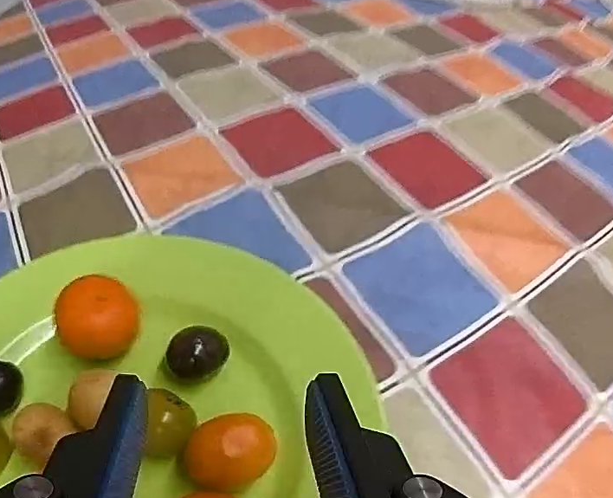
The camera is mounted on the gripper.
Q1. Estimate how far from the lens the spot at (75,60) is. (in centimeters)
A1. 45.6cm

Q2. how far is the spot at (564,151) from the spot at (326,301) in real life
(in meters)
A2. 0.248m

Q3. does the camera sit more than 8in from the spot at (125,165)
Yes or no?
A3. yes

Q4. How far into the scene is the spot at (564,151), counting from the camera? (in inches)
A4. 15.1in

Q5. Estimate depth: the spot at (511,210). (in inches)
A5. 13.1in

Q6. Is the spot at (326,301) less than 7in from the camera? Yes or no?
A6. no

